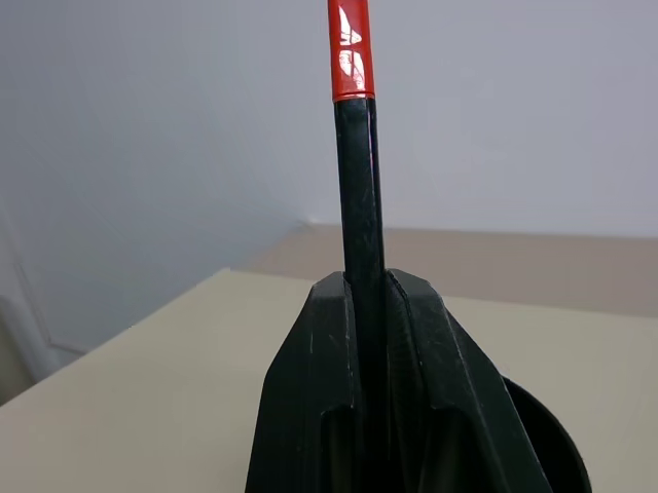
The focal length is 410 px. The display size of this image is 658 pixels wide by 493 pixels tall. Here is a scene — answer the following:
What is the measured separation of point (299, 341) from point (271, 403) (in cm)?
1.2

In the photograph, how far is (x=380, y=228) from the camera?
0.092 meters

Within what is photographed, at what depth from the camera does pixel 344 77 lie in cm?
9.2

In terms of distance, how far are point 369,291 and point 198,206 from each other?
70.7cm

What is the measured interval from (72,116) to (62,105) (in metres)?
0.030

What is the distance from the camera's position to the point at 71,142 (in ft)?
2.637

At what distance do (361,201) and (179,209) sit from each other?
2.410 feet

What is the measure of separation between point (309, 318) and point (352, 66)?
58 mm

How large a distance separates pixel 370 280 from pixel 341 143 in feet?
0.106

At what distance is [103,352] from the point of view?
376 millimetres

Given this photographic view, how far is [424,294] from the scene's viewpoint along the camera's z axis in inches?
3.04

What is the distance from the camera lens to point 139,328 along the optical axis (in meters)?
0.417

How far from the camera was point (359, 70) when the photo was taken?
9.2 centimetres

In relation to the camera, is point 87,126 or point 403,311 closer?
point 403,311

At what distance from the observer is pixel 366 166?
92mm

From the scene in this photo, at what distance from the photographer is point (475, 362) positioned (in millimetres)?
65

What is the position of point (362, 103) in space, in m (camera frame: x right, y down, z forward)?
(0.007, -0.033, 0.092)

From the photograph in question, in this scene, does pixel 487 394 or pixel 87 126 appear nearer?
pixel 487 394

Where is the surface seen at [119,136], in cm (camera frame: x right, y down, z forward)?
(-39.6, -21.2, 75.4)

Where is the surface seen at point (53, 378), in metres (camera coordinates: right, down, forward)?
(-0.240, 0.114, 0.346)
